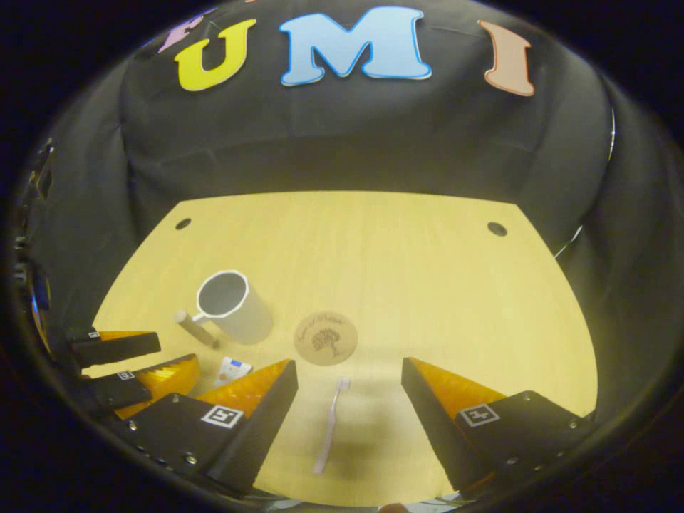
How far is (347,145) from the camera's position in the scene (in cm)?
52.9

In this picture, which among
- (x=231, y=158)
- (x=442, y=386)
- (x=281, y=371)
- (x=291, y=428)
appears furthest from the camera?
(x=231, y=158)

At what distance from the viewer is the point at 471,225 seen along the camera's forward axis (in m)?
0.480

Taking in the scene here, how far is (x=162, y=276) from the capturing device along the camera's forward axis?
17.01 inches

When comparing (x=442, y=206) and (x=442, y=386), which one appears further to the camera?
(x=442, y=206)

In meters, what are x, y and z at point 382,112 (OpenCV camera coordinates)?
(0.089, -0.381, 0.442)

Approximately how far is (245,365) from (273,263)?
0.725 ft

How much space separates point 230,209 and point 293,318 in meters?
0.479

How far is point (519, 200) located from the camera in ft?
1.758

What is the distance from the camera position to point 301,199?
619mm

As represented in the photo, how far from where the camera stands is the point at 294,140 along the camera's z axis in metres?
0.537

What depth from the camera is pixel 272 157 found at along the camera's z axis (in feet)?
1.916

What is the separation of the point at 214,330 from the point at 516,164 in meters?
0.798

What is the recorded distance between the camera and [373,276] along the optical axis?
385 mm

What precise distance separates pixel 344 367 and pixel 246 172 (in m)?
0.653

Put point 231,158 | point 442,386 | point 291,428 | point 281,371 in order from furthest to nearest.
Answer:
point 231,158 > point 291,428 > point 281,371 > point 442,386

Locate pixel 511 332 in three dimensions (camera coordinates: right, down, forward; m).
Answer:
(0.253, 0.121, 0.265)

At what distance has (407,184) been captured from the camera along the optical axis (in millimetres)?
589

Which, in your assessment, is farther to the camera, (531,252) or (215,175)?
(215,175)

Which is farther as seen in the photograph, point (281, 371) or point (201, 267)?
point (201, 267)

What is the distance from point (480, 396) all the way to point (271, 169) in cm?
70.1

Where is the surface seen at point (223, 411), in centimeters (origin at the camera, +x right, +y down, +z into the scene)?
(-5.1, 7.1, 6.7)

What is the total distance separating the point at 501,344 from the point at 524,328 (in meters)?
0.059
